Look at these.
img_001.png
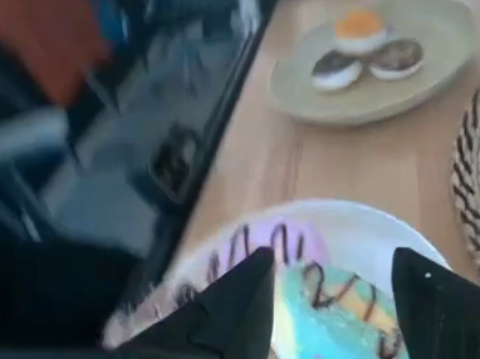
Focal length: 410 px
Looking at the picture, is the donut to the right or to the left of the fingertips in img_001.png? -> right
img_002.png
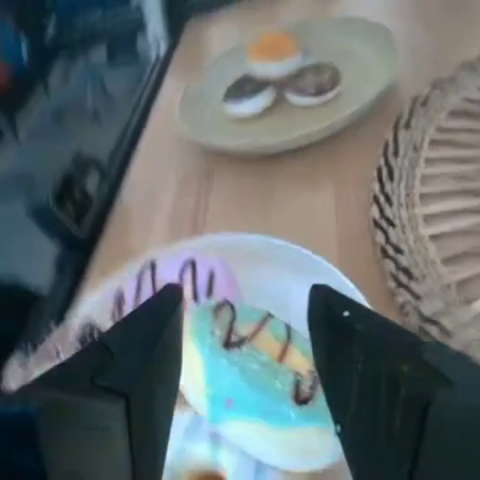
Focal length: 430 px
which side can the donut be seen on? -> right
